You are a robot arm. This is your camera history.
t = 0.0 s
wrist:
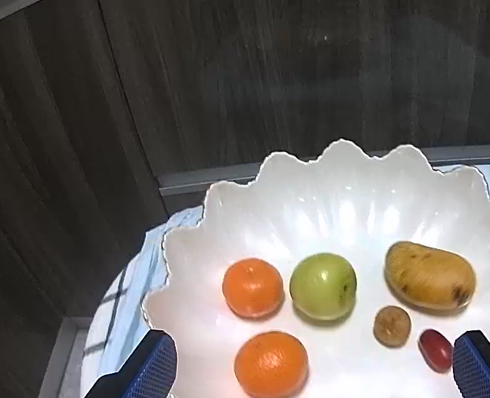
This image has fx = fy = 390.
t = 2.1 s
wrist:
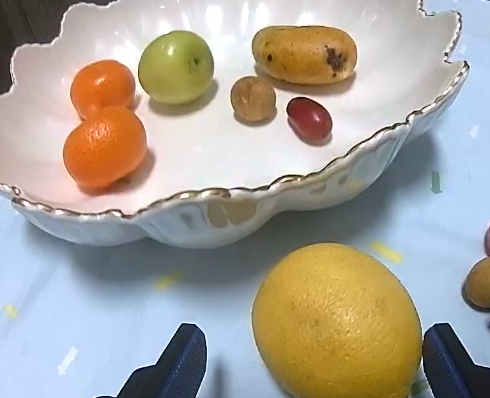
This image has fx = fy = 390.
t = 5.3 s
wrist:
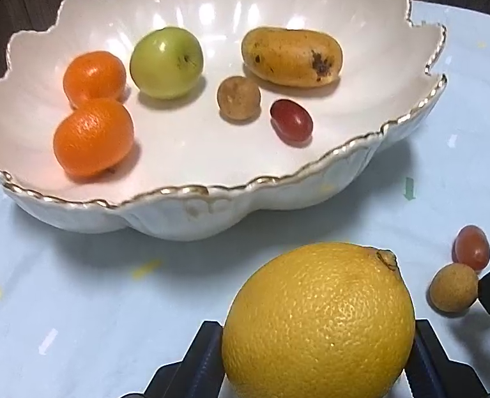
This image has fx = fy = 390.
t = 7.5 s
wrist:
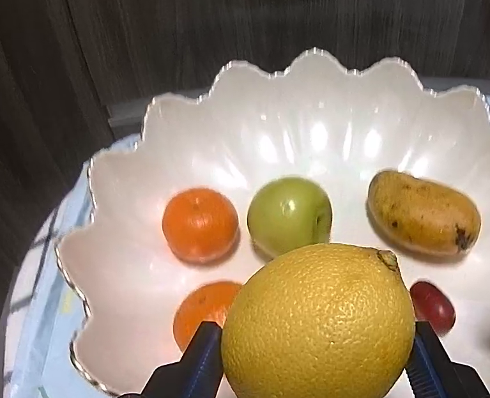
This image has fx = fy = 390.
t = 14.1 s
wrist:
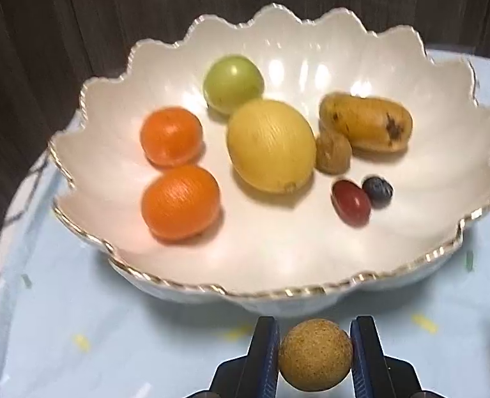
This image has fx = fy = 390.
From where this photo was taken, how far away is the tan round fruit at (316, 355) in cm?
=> 10.2 cm
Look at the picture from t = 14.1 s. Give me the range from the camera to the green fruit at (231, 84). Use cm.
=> 29.0 cm
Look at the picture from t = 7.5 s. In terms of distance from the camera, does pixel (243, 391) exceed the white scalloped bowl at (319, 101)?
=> no
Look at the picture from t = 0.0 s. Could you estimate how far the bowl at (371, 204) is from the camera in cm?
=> 33.8 cm
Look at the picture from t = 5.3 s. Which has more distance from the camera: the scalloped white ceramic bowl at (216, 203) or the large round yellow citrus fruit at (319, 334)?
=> the scalloped white ceramic bowl
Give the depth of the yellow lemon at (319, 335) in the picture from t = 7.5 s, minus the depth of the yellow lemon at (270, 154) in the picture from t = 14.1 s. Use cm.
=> -13.6 cm
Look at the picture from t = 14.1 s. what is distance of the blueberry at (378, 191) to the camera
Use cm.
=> 23.1 cm
